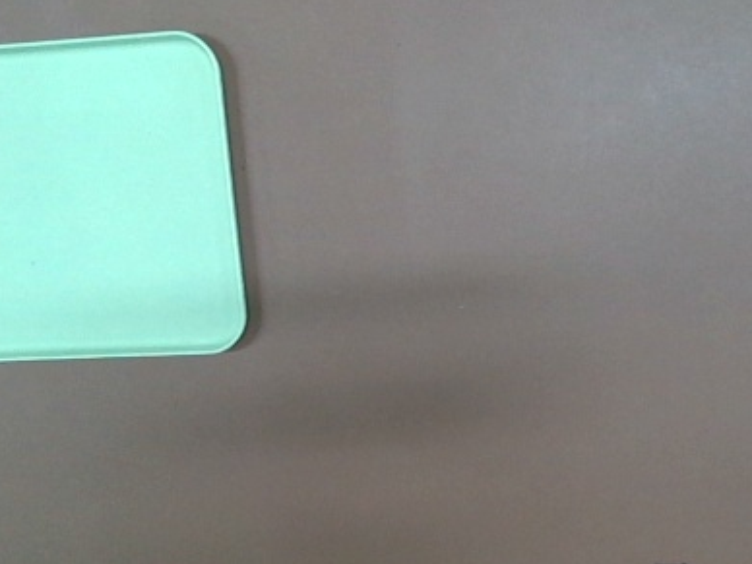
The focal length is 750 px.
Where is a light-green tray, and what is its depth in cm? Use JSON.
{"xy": [45, 185], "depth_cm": 63.4}
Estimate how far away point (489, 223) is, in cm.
61.3
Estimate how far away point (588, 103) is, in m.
0.590
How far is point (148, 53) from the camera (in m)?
0.607
